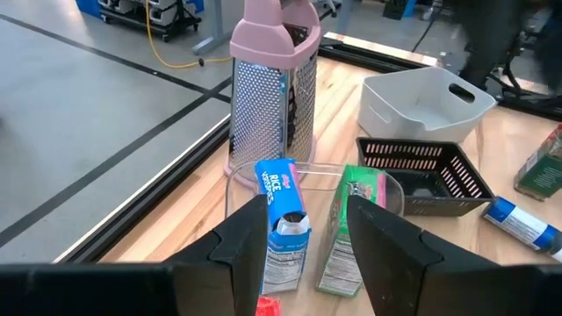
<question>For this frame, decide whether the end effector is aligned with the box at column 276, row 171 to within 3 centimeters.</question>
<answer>nope</answer>
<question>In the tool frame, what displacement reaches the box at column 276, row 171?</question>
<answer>left: 1.7 centimeters; down: 3.7 centimeters; forward: 12.9 centimeters</answer>
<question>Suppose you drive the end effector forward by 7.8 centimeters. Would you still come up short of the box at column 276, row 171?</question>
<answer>yep</answer>
